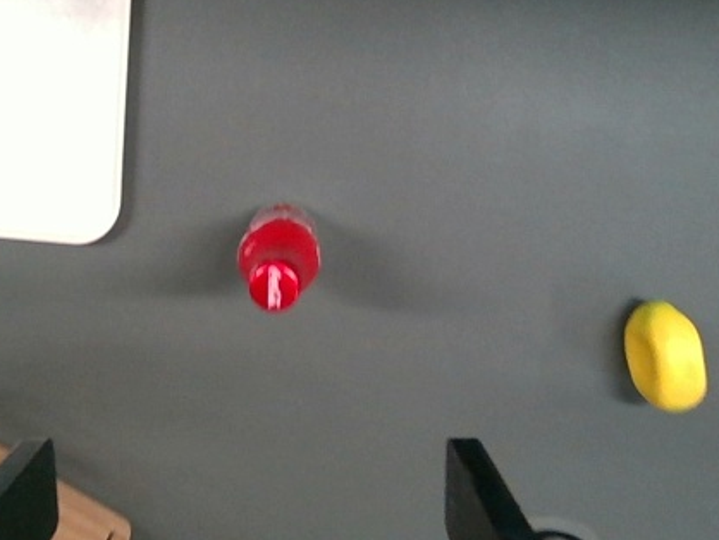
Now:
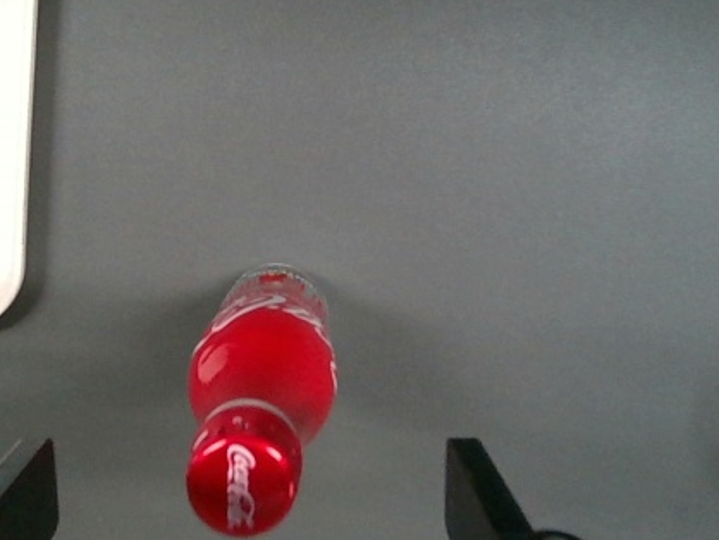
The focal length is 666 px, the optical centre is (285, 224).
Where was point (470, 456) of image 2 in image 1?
on the gripper
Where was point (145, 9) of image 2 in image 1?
[198, 35]
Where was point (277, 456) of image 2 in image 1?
[292, 276]
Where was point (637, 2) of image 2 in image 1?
[515, 31]
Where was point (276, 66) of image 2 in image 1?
[283, 72]
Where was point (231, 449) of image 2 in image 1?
[270, 269]
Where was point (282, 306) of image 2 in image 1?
[290, 217]
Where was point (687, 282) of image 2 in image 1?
[547, 212]
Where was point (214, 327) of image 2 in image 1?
[252, 229]
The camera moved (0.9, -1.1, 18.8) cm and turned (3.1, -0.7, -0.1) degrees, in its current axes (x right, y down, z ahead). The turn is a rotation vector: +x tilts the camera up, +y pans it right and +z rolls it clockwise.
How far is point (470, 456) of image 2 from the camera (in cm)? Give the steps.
Same point in image 1: it moves with the camera, so can't triangulate
Estimated depth ~ 12.6 cm
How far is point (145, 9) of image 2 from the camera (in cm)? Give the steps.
Same point in image 1: (198, 35)
Lens distortion: small
Without the rotation = (198, 35) rotated by (-3.1, 0.7, 0.1) degrees = (208, 73)
Parallax in y = 73 - 9 = 64 px
Pixels from centre = 73 - 224 = -151 px
Depth = (focal length * move down - pixels from centre * move ahead) / parallax = (666 * (-1.1) - (-151) * 18.8) / 64 = (-732.6 - (-2838.8)) / 64 = 2106.2 / 64 = 32.9 cm
